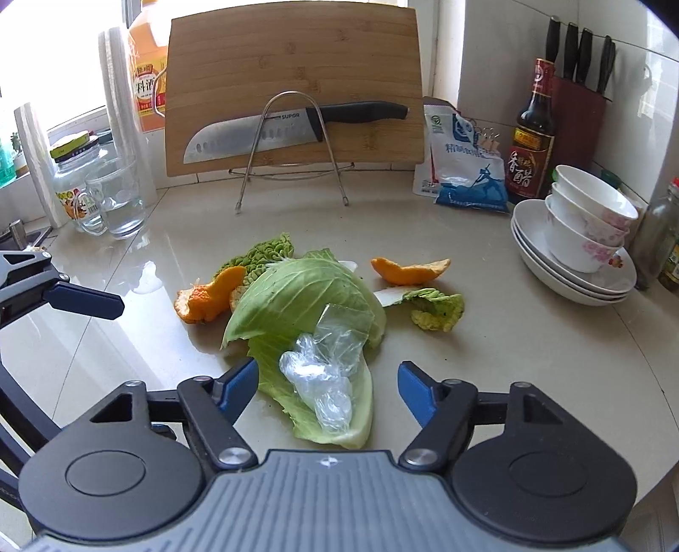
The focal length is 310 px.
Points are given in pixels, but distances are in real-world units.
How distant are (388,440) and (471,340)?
0.377ft

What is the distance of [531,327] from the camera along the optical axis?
0.833ft

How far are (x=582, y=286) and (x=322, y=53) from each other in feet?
1.360

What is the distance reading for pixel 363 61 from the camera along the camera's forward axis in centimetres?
34.0

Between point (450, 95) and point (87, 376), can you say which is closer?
point (87, 376)

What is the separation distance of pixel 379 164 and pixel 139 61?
17.39 inches

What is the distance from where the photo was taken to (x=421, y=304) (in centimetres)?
25.6

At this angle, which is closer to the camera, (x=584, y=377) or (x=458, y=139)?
(x=584, y=377)

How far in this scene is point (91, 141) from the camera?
0.343 metres

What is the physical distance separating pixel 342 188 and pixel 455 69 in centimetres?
29.6

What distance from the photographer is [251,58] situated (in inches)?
12.84

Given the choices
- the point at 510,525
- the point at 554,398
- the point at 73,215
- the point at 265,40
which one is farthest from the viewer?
the point at 73,215

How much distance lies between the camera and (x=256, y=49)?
0.322 m

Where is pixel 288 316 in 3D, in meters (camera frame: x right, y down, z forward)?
(-0.025, 0.016, 0.202)

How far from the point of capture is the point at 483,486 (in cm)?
4.4

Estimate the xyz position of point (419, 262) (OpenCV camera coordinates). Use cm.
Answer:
(9.6, -3.0, 32.3)

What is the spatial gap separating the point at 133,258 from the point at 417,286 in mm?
327

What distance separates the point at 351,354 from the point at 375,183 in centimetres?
34.2

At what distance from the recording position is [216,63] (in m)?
0.323

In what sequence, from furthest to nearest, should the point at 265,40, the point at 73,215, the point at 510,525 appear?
1. the point at 73,215
2. the point at 265,40
3. the point at 510,525

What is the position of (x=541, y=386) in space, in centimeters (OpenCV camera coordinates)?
(17.5, 7.8, 20.9)

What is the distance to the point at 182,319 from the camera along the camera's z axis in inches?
9.49

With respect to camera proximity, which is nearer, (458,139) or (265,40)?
(265,40)
